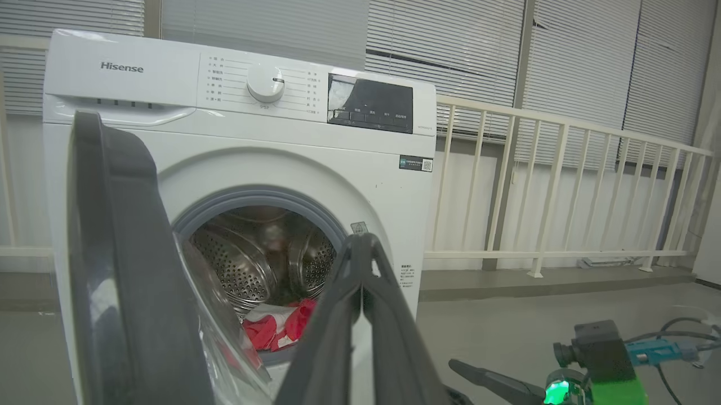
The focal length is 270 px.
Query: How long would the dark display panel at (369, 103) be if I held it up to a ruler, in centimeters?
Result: 14.6 cm.
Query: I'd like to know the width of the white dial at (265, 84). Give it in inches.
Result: 2.1 in.
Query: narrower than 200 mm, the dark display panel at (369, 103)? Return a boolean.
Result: True
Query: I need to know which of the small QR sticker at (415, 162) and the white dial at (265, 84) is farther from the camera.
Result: The small QR sticker.
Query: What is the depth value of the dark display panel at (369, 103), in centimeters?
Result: 45.2 cm.
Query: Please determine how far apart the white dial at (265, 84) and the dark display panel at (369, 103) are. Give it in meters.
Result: 0.166 m.
